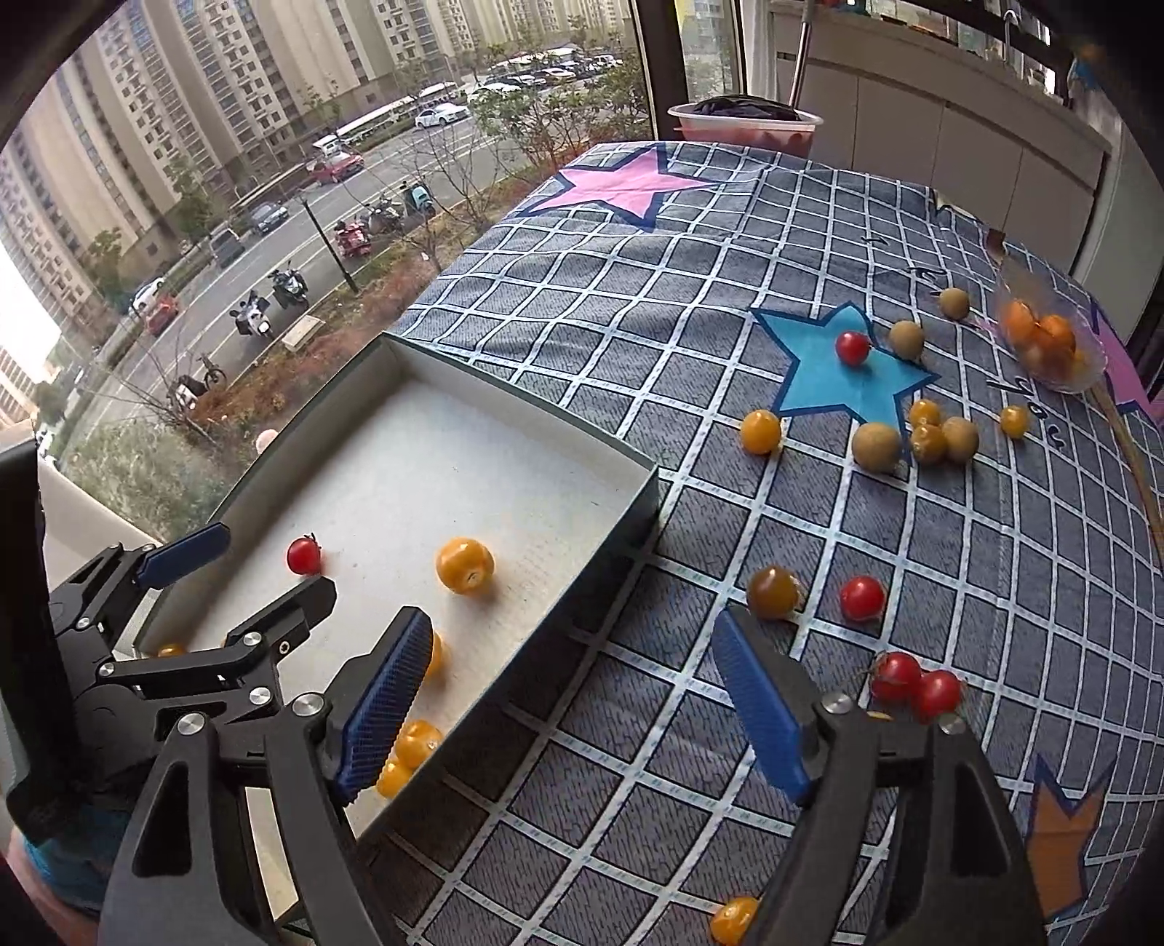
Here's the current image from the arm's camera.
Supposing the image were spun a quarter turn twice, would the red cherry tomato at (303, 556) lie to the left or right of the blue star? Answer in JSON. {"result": "right"}
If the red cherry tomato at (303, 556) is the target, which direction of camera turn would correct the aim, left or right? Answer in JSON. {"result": "left"}
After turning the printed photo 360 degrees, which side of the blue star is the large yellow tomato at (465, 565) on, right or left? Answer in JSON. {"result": "left"}
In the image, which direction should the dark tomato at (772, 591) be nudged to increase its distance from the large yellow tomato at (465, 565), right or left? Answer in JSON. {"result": "right"}
